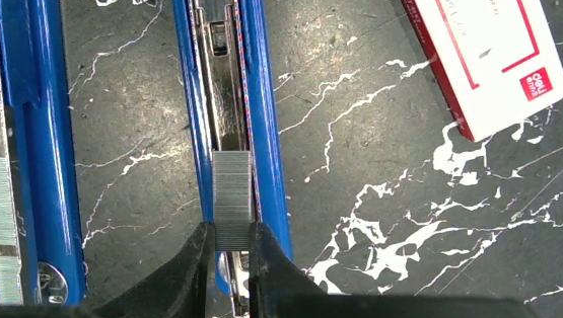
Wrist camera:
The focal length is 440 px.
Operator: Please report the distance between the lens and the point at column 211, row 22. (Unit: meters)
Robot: 0.140m
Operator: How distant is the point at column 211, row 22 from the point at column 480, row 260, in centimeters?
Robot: 16.0cm
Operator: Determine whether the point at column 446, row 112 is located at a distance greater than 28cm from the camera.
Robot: No
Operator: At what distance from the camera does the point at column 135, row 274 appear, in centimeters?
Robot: 19.9cm
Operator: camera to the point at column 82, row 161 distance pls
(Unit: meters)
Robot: 0.181m
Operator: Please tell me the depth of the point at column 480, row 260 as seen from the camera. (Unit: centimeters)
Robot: 20.6cm
